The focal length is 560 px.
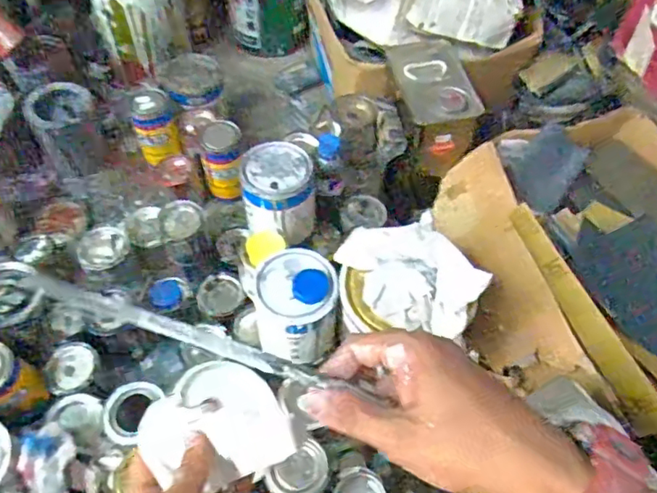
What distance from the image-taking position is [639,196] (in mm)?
887

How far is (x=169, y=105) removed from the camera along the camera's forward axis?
0.96 m

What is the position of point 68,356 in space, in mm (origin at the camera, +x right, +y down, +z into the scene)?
(-353, 149, 766)

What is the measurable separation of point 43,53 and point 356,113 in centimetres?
61.5

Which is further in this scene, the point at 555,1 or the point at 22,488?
the point at 555,1

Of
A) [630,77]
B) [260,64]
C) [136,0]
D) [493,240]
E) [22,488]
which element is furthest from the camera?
[260,64]

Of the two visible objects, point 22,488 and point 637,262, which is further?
point 637,262

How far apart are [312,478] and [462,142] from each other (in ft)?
1.62

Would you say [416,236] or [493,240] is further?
[493,240]

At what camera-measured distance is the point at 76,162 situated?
1.00m

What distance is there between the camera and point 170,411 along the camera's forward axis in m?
0.41

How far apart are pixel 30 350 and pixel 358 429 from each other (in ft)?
1.97

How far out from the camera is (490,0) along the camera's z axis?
0.86 meters

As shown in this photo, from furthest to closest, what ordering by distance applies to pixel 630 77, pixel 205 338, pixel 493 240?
1. pixel 630 77
2. pixel 493 240
3. pixel 205 338

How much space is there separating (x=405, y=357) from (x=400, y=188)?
571 mm

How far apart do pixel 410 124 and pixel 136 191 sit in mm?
506

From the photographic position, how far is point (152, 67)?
3.516 feet

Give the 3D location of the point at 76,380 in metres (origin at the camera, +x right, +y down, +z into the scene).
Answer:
(-0.336, 0.179, 0.752)

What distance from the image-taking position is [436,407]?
31.2 cm

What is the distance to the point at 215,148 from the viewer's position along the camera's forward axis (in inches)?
35.26

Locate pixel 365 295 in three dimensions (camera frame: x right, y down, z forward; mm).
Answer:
(43, 58, 668)

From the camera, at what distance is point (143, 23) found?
3.338 ft

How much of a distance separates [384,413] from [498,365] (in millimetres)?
505
